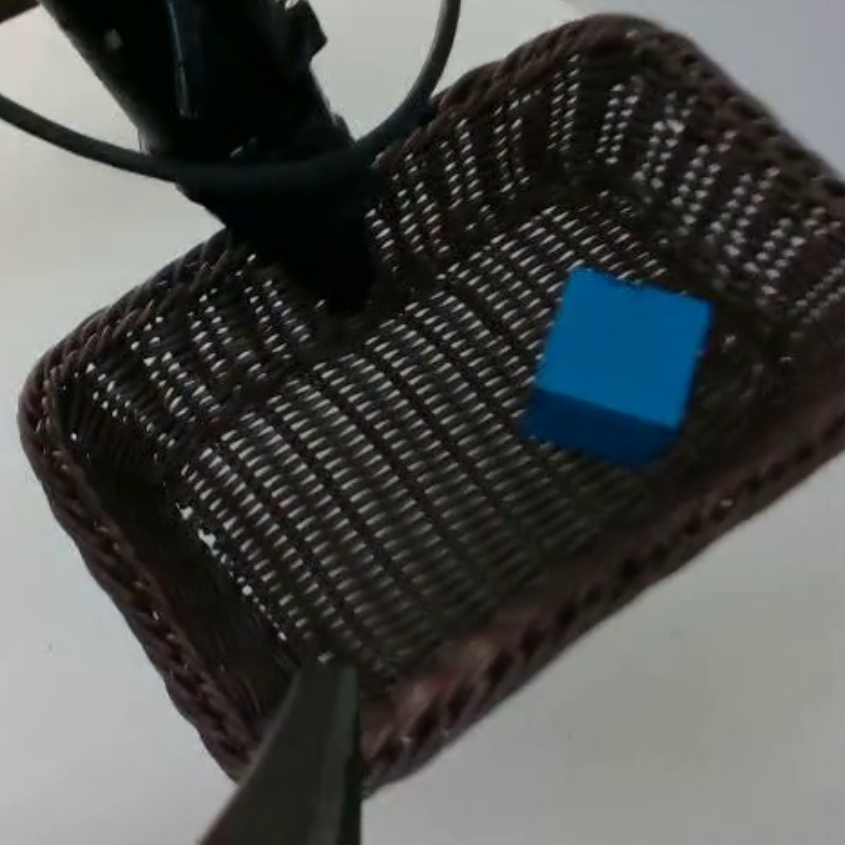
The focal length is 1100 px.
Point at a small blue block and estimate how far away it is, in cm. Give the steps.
Pixel: (624, 345)
Edge pixels: (592, 454), (642, 287)
Apparent size = √((642 - 592)² + (454 - 287)²) = 174 px
True size ≈ 6.7 cm
Depth = focal length × true size / apparent size = 1100 × 6.7 / 174 = 42.4 cm
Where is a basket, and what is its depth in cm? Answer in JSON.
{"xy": [291, 483], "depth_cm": 50.6}
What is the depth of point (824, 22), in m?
0.593
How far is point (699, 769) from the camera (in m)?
0.497
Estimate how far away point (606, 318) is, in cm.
40.3
